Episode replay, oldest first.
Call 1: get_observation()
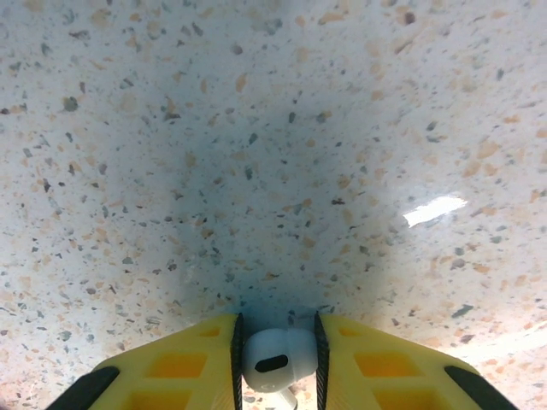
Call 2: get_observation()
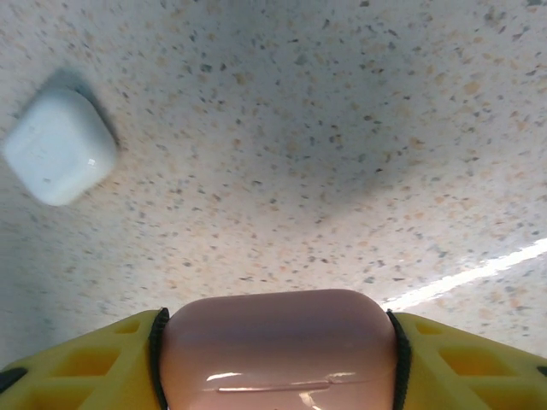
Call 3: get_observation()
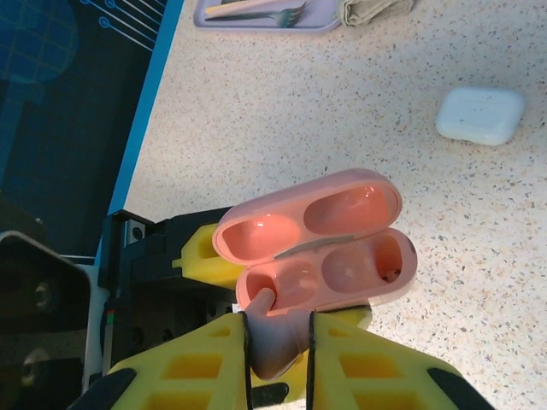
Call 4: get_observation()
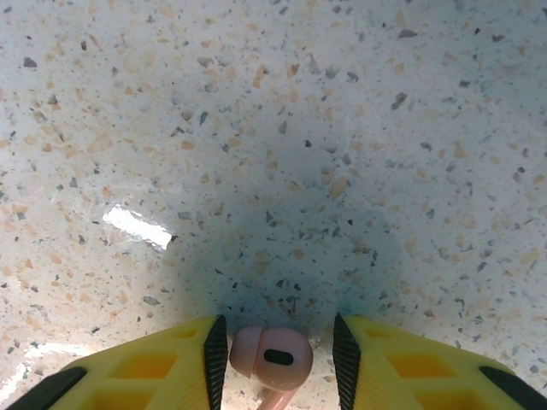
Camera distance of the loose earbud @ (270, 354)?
Around 8.3 centimeters
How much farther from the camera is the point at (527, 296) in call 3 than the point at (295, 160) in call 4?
16.1 centimeters
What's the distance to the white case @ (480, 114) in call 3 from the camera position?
Around 26.2 centimeters
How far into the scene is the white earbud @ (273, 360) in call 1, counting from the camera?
Around 8.3 centimeters
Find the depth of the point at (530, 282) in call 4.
Around 8.8 centimeters
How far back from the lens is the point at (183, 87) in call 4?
Around 7.7 centimeters
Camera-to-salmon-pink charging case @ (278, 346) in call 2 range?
Around 7.2 centimeters
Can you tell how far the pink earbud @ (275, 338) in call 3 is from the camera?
Around 8.3 centimeters
